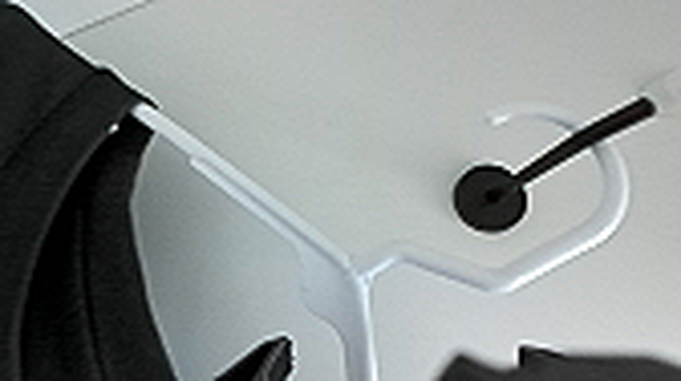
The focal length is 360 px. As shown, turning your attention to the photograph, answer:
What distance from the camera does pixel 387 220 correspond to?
0.230 meters

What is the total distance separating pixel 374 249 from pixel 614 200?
156mm

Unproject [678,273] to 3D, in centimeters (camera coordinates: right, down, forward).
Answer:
(21.4, 4.5, 22.5)

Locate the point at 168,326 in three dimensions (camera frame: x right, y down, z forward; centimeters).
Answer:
(-10.1, 7.6, 21.9)

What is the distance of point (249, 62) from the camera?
0.827ft

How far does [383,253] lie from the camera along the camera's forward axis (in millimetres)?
225

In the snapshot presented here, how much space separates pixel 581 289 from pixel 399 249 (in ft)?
0.378

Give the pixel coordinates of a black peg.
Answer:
[573,151]

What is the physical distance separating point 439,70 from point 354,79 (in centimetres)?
5.9

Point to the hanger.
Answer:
[334, 269]

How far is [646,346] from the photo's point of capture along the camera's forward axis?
21.6cm

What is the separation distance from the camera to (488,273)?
0.223m

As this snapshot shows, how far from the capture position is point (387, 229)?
22.9cm

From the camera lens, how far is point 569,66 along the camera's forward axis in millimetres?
250

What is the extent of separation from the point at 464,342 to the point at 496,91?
0.166 m

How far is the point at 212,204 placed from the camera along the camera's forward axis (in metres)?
0.231
